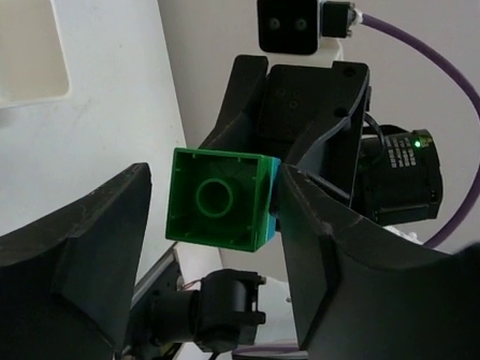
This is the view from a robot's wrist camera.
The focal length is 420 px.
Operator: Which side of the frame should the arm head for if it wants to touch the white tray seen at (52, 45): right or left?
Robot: left
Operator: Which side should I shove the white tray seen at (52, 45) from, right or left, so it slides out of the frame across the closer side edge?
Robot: right
